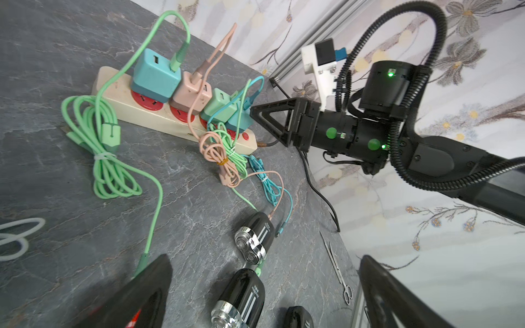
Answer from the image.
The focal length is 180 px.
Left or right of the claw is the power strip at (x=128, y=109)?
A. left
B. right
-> A
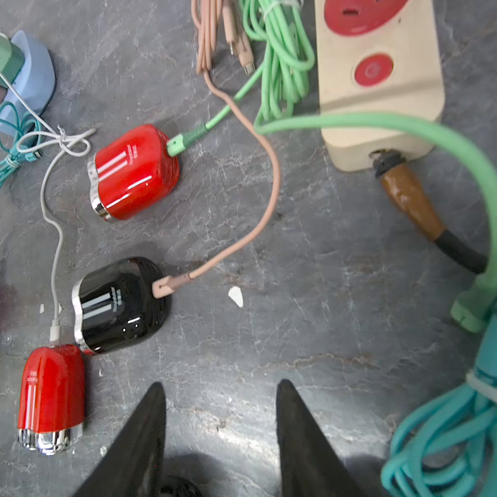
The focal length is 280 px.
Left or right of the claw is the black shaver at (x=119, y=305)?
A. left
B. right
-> A
